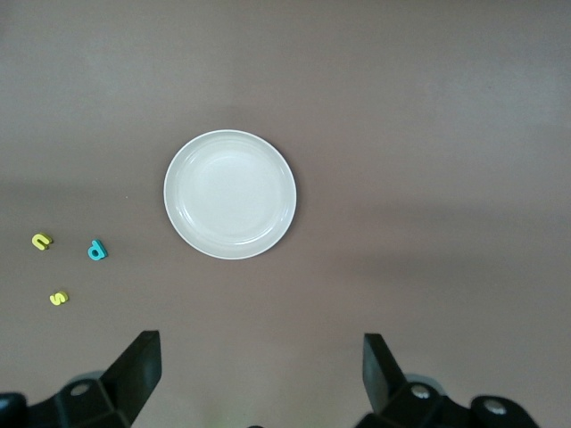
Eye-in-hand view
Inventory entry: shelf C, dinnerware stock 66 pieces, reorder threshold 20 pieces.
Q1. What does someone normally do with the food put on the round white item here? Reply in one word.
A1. Eat

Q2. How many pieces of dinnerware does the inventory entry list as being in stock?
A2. 66 pieces

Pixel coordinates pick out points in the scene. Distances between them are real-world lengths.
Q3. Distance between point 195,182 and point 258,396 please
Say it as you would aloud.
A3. forty-one centimetres

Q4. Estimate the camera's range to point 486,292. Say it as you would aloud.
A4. fifty-eight centimetres

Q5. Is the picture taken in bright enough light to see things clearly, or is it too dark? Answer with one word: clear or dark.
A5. Clear

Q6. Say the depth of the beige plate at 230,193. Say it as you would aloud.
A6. fifty-four centimetres

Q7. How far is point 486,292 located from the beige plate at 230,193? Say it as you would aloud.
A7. forty-six centimetres

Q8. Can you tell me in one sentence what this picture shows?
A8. A white round plate and three small colourful letter-shaped pieces lie on a plain greyish-brown surface, with two black gripper parts at the bottom edge.

